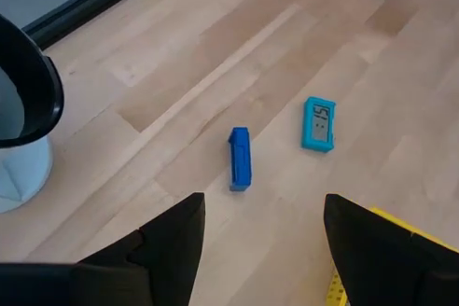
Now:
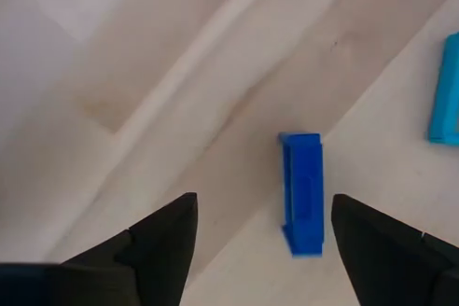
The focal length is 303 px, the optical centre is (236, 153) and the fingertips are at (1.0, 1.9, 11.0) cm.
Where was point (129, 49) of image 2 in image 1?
[155, 92]
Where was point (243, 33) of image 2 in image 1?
[212, 90]
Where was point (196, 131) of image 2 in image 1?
[185, 134]
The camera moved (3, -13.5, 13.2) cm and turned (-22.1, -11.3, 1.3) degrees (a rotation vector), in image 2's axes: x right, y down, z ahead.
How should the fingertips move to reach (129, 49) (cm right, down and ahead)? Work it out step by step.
In image 1: (155, 92)
Lens distortion: small
With the camera's turn undone = (155, 92) rotated by (22.1, 11.3, -1.3) degrees = (206, -41)
Disparity in y = -41 - 49 = -90 px
Pixels from centre = -41 - 153 = -194 px
Depth = (focal length * move down - pixels from centre * move ahead) / disparity = (303 * (-13.5) - (-194) * 13.2) / (-90) = (-4090.5 - (-2560.8)) / (-90) = -1529.7 / (-90) = 17.0 cm
Right of the camera = (x - centre x) * depth / focal length = (129 - 236) * 17.0 / 303 = -6.0 cm
Down from the camera = (y - centre y) * depth / focal length = (49 - 153) * 17.0 / 303 = -5.8 cm
Offset = (right, down, depth) - fingertips = (-6.0, -5.8, 17.0) - (1.0, 1.9, 11.0) = (-7.0, -7.7, 6.0) cm
Would the fingertips close on that exact spot? no
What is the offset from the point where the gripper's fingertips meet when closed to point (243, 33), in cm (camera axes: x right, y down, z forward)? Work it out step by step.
In image 1: (212, 90)
Lens distortion: small
With the camera's turn undone = (212, 90) rotated by (22.1, 11.3, -1.3) degrees = (271, -51)
Disparity in y = -51 - 33 = -84 px
Pixels from centre = -51 - 153 = -204 px
Depth = (focal length * move down - pixels from centre * move ahead) / disparity = (303 * (-13.5) - (-204) * 13.2) / (-84) = (-4090.5 - (-2692.8)) / (-84) = -1397.7 / (-84) = 16.6 cm
Right of the camera = (x - centre x) * depth / focal length = (243 - 236) * 16.6 / 303 = 0.4 cm
Down from the camera = (y - centre y) * depth / focal length = (33 - 153) * 16.6 / 303 = -6.6 cm
Offset = (right, down, depth) - fingertips = (0.4, -6.6, 16.6) - (1.0, 1.9, 11.0) = (-0.6, -8.5, 5.6) cm
Would the fingertips close on that exact spot? no
